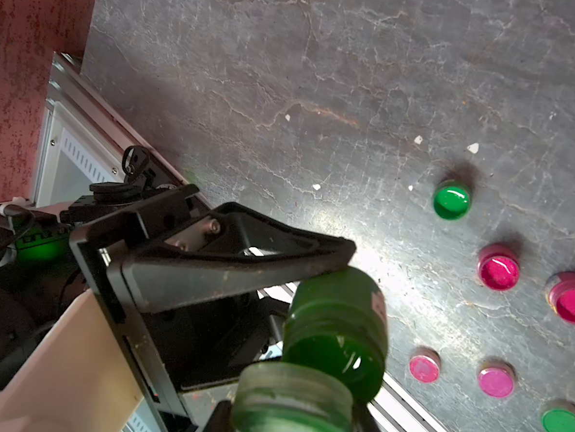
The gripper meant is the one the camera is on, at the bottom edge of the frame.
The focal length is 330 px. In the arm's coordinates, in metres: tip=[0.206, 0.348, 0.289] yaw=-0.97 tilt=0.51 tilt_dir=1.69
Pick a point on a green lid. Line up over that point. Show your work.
Green lid: at (288, 402)
Where the gripper would land: (296, 423)
Offset right in the picture ≈ 0.003 m
Offset up in the picture ≈ 0.015 m
Picture right, in the arm's axes = (cos(yaw), sin(yaw)) = (cos(-0.97), sin(-0.97)) = (0.565, -0.825)
Picture up, in the arm's axes = (-sin(yaw), cos(yaw)) = (0.825, 0.565)
Move = offset right × picture right + offset up × picture up = 0.003 × (0.565, -0.825) + 0.015 × (0.825, 0.565) = (0.014, 0.006) m
Goal = tip + move = (0.206, 0.348) + (0.014, 0.006) = (0.220, 0.354) m
Distance to move = √(0.014² + 0.006²) = 0.015 m
Lined up before the move (within 0.02 m)? 0.015 < 0.02, so yes
